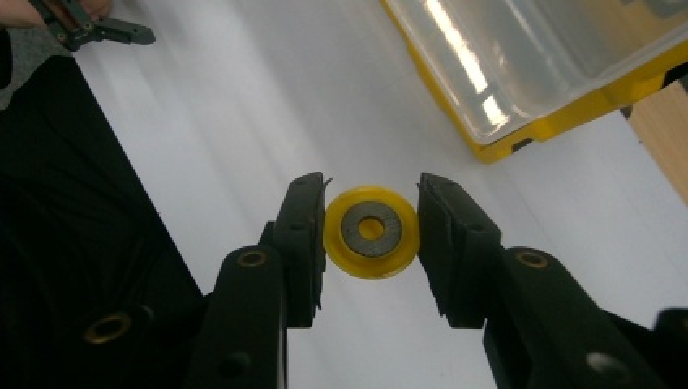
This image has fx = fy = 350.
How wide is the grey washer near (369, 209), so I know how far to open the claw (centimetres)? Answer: about 1.6 centimetres
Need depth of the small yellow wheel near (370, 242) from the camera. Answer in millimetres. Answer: about 97 millimetres
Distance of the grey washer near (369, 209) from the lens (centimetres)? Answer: about 9.8 centimetres
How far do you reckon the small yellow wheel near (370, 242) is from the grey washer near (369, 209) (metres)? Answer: about 0.009 metres
